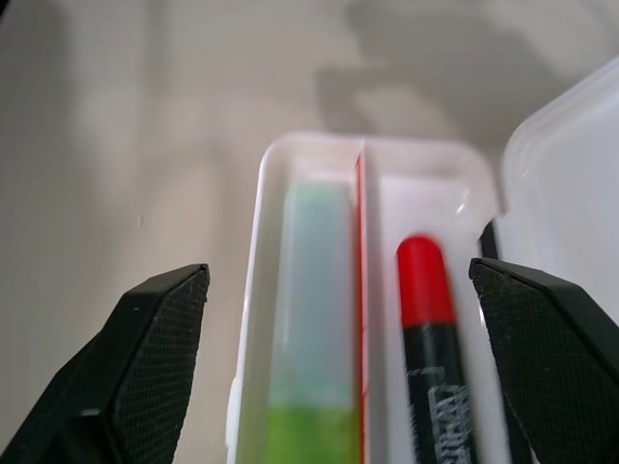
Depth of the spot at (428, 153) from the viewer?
18.1 cm from the camera.
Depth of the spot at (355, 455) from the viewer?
13.4 cm from the camera.
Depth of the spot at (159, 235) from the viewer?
16.8 cm from the camera.
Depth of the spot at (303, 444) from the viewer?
13.2 cm from the camera.
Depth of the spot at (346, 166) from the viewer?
18.0 cm from the camera.
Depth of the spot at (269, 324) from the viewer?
15.2 cm from the camera.
